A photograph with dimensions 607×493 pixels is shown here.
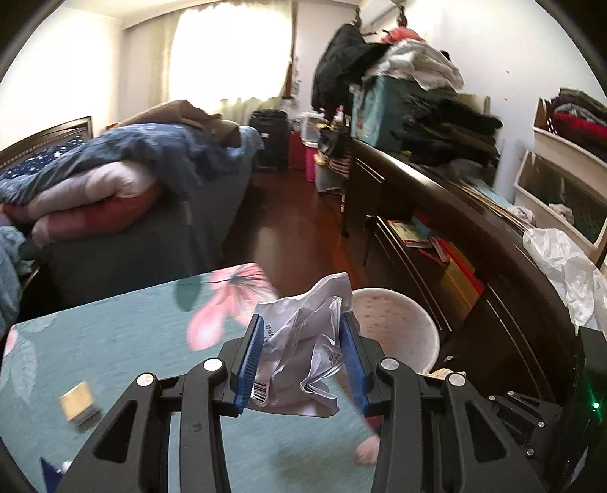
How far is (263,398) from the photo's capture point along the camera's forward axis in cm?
9.9

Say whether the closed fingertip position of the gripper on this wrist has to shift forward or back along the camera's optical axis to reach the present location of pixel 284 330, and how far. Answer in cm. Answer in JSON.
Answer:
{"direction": "back", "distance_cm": 2.2}

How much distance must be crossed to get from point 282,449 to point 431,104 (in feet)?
2.53

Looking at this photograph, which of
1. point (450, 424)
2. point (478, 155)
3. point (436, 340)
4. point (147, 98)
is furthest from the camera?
point (147, 98)

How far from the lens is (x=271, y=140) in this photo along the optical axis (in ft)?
7.76

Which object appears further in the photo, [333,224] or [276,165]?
[276,165]

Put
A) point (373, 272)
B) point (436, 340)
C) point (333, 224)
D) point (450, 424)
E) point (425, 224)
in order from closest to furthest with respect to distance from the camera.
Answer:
point (450, 424), point (436, 340), point (425, 224), point (373, 272), point (333, 224)

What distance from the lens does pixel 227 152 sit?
88.2cm

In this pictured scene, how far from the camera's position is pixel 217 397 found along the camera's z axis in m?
0.06

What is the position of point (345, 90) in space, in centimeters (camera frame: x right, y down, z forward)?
(27.9, -102.8, 111.1)

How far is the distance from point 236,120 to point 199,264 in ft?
8.26

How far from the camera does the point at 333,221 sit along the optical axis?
1.70 m

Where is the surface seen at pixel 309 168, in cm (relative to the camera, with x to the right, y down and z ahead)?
(10.7, -97.9, 234.6)

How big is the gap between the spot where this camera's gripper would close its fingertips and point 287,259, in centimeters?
116.7

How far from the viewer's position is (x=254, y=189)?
2110 mm

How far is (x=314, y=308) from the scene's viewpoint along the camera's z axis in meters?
0.12

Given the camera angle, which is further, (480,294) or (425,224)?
(425,224)

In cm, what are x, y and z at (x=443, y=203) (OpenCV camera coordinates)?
(35.4, -14.2, 48.1)

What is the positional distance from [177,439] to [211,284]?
9.09 inches

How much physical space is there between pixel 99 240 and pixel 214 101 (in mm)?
2740

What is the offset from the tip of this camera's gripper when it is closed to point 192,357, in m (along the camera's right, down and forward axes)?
(-0.125, 0.079, 0.104)

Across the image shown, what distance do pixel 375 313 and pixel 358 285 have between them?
654mm

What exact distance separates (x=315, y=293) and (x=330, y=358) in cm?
3.4

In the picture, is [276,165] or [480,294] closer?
[480,294]

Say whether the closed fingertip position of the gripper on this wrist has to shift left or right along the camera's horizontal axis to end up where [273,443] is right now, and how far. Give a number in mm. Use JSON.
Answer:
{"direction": "left", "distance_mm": 24}

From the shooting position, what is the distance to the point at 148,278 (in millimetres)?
506

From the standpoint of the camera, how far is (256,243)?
139.6 cm
